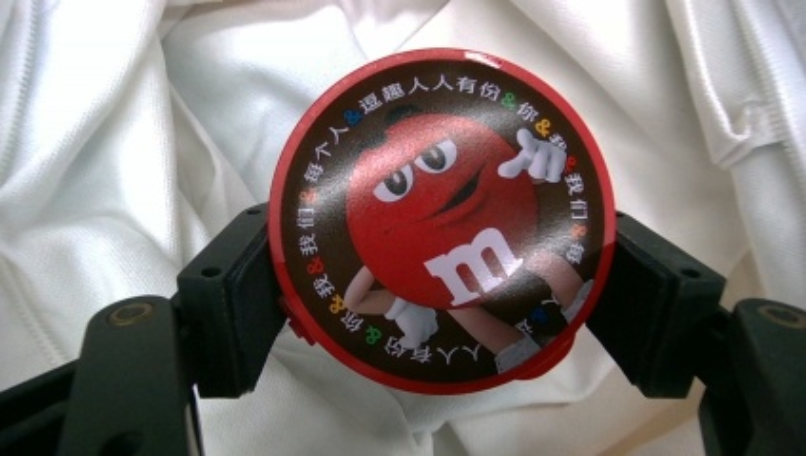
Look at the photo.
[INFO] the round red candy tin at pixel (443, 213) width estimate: 0.068 meters
